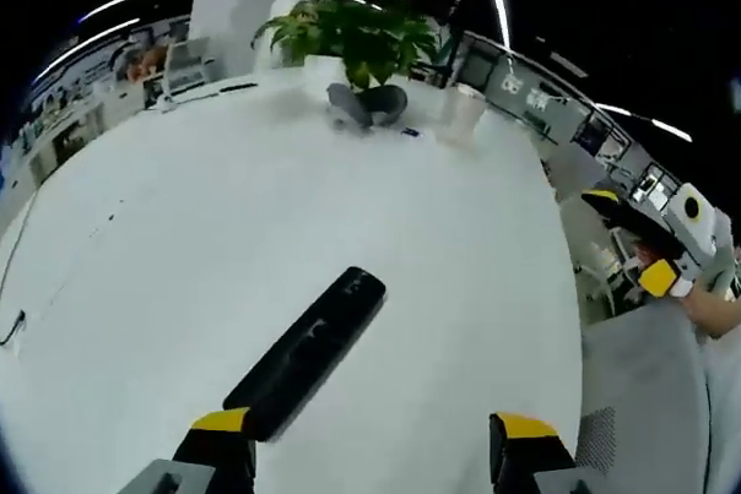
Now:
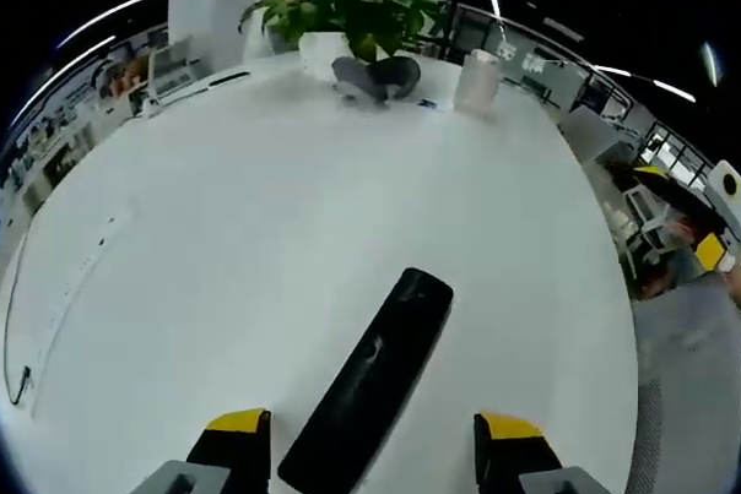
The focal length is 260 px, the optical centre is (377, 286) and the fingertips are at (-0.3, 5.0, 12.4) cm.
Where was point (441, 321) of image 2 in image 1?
[373, 312]
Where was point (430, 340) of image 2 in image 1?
[361, 324]
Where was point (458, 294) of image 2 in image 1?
[396, 295]
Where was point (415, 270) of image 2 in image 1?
[358, 269]
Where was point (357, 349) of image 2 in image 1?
[297, 325]
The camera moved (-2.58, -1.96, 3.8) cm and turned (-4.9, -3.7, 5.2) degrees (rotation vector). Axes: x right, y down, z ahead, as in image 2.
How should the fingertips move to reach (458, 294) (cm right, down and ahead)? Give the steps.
Same point in image 1: (396, 295)
Lens distortion: small
Corrected for the turn = (396, 295) rotated by (4.9, 3.7, -5.2) degrees = (413, 270)
Disparity in x = 413 − 458 = -45 px
Pixels from centre = 413 − 377 = 36 px
Depth = (focal length × move right − pixels from centre × move ahead) / disparity = (260 × (-2.58) − 36 × 3.8) / (-45) = (-670.8 − 136.8) / (-45) = -807.6 / (-45) = 17.9 cm
Right of the camera ≈ 5.8 cm
Down from the camera ≈ 0.6 cm
From the fingertips = (right, down, depth) − fingertips = (5.8, 0.6, 17.9) − (-0.3, 5.0, 12.4) = (6.1, -4.4, 5.5) cm
Between the fingers? no
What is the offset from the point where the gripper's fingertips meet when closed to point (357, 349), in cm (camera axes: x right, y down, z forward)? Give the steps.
Same point in image 1: (297, 325)
Lens distortion: small
Corrected for the turn = (297, 325) rotated by (4.9, 3.7, -5.2) degrees = (318, 308)
Disparity in y = 308 − 349 = -41 px
Pixels from centre = 308 − 286 = 22 px
Depth = (focal length × move down − pixels from centre × move ahead) / disparity = (260 × (-1.96) − 22 × 3.8) / (-41) = (-509.6 − 83.6) / (-41) = -593.2 / (-41) = 14.5 cm
Right of the camera = (x − centre x) × depth / focal length = (357 − 377) × 14.5 / 260 = -1.1 cm
Down from the camera = (y − centre y) × depth / focal length = (349 − 286) × 14.5 / 260 = 3.5 cm
From the fingertips = (right, down, depth) − fingertips = (-1.1, 3.5, 14.5) − (-0.3, 5.0, 12.4) = (-0.8, -1.5, 2.1) cm
Between the fingers? no
